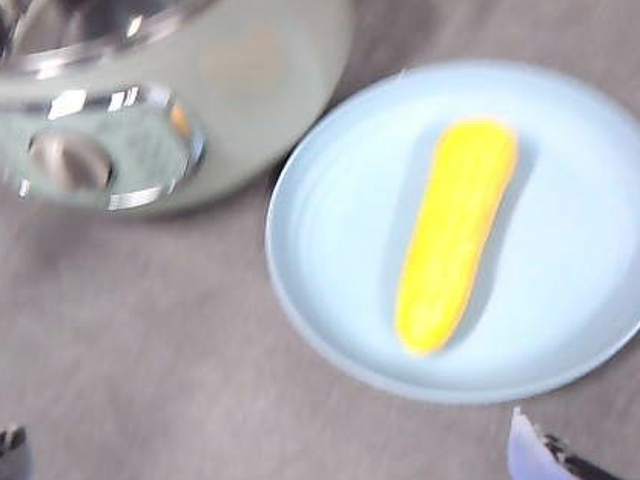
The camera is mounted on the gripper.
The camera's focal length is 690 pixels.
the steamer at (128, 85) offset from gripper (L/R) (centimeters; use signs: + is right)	-6.7
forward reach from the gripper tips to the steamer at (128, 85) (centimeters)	21.8
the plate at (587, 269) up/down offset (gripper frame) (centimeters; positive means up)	-3.4
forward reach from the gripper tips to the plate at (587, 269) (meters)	0.220
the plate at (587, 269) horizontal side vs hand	right
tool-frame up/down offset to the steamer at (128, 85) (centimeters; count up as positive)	5.5
